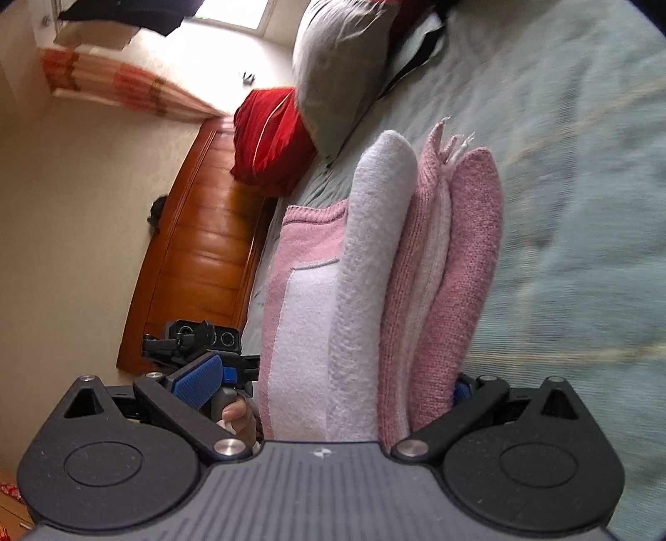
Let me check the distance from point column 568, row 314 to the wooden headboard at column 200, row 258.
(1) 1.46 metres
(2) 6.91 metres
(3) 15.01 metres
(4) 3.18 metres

(1)

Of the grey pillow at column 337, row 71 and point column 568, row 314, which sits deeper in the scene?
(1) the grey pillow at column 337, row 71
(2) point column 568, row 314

(1)

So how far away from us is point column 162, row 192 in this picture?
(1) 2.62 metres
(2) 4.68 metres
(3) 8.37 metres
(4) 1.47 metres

(4)

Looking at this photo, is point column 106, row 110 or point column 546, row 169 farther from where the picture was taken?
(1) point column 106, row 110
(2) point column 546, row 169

(1)

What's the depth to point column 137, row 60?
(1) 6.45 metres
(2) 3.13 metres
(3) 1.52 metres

(3)

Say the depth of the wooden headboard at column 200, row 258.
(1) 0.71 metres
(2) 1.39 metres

(2)

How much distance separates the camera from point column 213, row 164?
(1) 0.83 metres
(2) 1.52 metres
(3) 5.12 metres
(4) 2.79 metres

(2)

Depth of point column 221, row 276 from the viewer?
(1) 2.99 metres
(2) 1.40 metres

(2)

